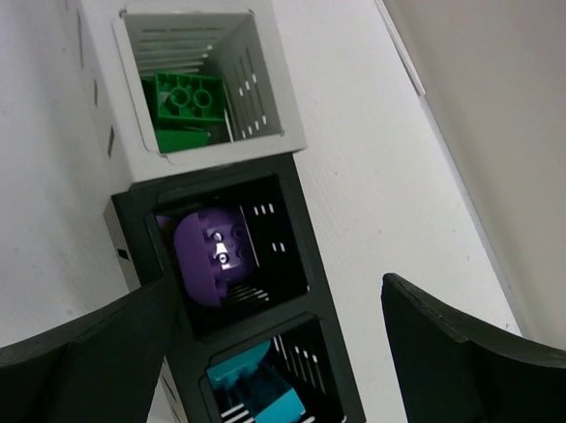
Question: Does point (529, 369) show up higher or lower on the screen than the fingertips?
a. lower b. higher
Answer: a

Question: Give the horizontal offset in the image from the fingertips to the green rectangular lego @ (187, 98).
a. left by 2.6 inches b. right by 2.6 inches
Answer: a

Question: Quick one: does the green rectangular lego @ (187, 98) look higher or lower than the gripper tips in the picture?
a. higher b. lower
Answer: a

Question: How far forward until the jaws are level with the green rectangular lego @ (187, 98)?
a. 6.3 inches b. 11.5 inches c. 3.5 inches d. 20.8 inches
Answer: a

